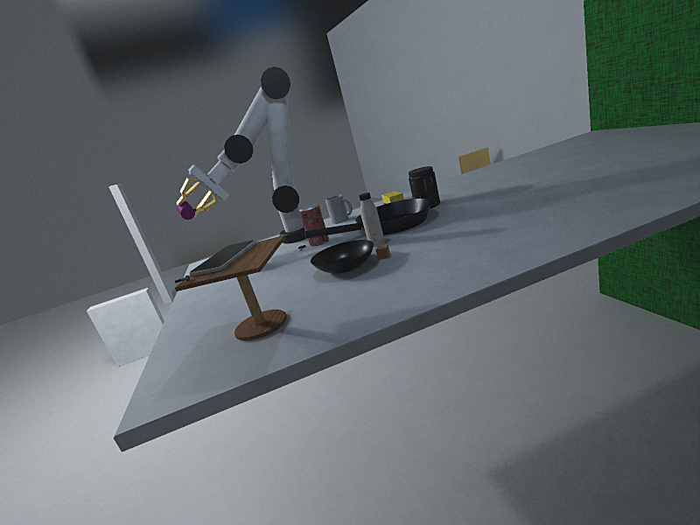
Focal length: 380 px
(1) Report the depth value at the mug located at x=338, y=209. I need it in m. Just the number.
Solution: 1.40
(2) the depth at the jar located at x=424, y=185? I need it in m. Just the number.
Solution: 1.24
(3) So how far away from us is the phone located at x=222, y=258 in this picture? I need it in m. Just the number.
Solution: 0.71
